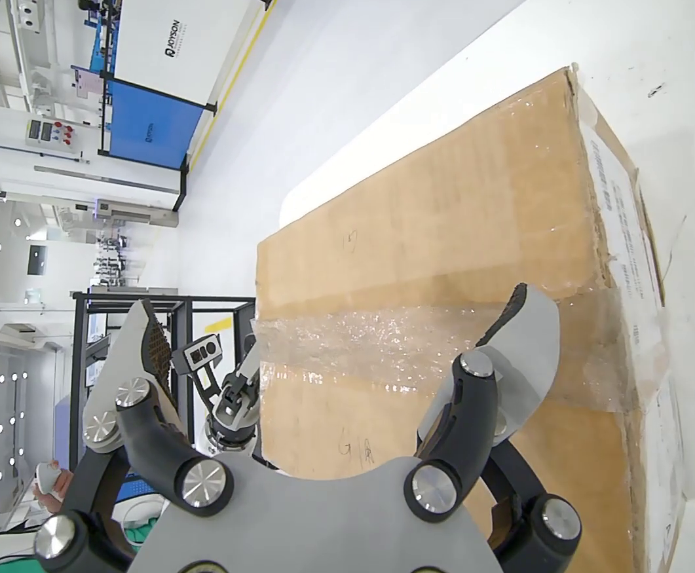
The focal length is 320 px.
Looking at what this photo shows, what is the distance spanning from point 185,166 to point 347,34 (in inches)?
147.34

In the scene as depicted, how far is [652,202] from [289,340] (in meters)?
0.310

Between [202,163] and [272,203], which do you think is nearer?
[272,203]

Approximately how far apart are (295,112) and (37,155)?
3.769m

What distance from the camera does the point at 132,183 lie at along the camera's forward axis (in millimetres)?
4038

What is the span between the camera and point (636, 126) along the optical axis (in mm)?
221

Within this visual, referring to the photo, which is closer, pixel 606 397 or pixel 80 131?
pixel 606 397

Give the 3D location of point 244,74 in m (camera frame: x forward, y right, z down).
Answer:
(2.707, -0.973, -1.962)

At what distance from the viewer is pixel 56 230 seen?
454.5 cm

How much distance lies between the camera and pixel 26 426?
4.236m

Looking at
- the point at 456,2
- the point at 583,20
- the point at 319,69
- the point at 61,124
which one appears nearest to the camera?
the point at 583,20

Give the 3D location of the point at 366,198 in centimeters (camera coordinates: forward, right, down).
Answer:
(22.0, 1.0, -6.2)

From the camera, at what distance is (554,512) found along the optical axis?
6.7cm

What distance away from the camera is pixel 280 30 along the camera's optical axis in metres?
2.174

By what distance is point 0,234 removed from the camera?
412.3 cm

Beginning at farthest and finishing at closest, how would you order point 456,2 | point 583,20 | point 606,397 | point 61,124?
point 61,124
point 456,2
point 583,20
point 606,397

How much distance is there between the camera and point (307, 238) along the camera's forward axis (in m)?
0.280

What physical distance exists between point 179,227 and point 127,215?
72.5 cm

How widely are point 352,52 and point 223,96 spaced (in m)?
2.355

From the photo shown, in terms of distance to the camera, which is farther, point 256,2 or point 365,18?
point 256,2

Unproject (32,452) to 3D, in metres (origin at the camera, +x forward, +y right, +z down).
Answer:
(4.190, -4.652, 2.471)

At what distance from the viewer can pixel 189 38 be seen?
2.562m

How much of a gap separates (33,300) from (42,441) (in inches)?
83.14
